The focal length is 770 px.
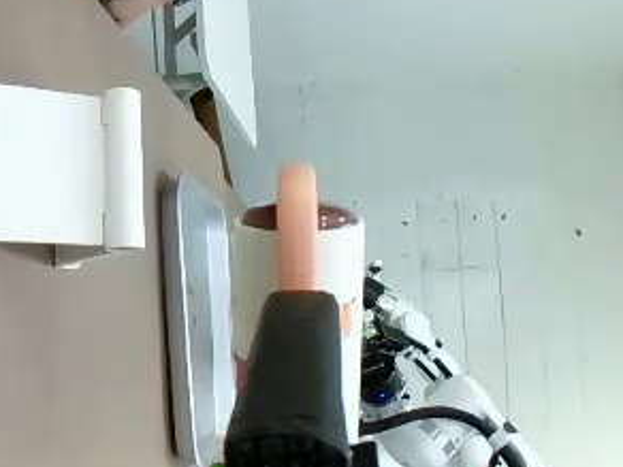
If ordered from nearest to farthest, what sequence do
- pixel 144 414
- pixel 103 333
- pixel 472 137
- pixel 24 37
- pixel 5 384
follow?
1. pixel 5 384
2. pixel 24 37
3. pixel 103 333
4. pixel 144 414
5. pixel 472 137

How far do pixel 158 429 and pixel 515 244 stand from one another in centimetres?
346.2

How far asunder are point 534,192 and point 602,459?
4.795ft

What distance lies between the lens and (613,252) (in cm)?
396.3

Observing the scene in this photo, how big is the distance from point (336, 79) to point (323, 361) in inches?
164.68

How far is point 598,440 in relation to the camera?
3807mm

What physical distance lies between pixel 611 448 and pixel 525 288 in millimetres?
972

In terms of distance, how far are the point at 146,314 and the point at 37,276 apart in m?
0.271

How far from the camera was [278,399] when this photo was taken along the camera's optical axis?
118 mm

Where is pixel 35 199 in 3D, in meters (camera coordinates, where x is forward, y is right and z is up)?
(0.460, -0.171, 0.022)

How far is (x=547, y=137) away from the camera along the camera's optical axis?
161.41 inches

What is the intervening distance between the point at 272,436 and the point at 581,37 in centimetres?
397.2

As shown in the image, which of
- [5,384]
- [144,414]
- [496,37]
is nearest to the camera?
[5,384]

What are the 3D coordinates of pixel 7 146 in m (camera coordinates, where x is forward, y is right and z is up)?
(0.455, -0.188, 0.056)

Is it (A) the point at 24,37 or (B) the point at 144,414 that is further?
(B) the point at 144,414

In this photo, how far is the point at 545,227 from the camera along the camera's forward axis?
402.4 cm

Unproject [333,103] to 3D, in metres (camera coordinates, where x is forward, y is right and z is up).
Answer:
(4.233, 0.130, 0.717)

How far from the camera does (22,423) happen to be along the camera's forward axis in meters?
0.476

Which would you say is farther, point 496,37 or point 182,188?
point 496,37

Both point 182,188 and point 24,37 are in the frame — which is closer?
point 24,37

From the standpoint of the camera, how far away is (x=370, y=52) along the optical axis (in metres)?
3.955

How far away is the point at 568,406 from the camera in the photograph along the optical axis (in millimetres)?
3859

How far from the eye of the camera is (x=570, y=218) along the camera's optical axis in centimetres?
402.0
